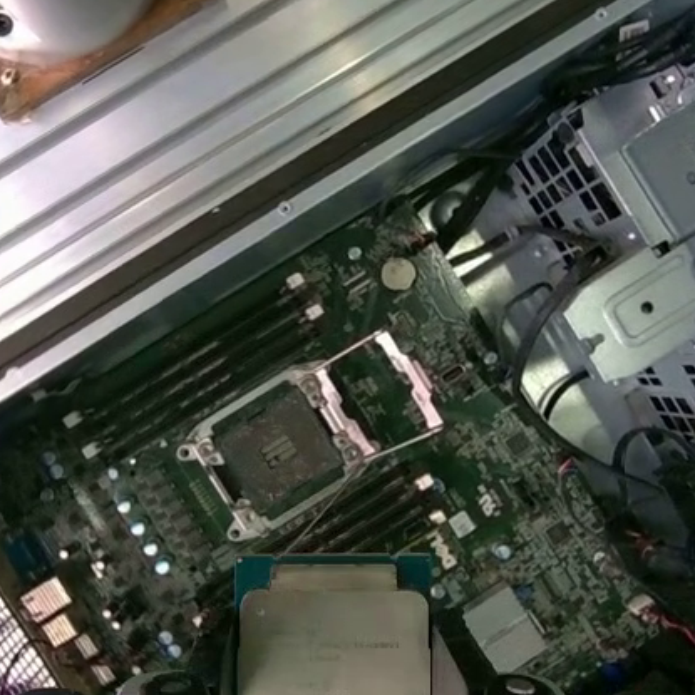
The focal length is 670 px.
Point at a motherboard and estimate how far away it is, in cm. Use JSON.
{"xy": [324, 416], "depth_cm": 38.4}
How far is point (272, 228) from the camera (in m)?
0.240
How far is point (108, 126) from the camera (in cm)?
40.9
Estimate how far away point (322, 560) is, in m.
0.160
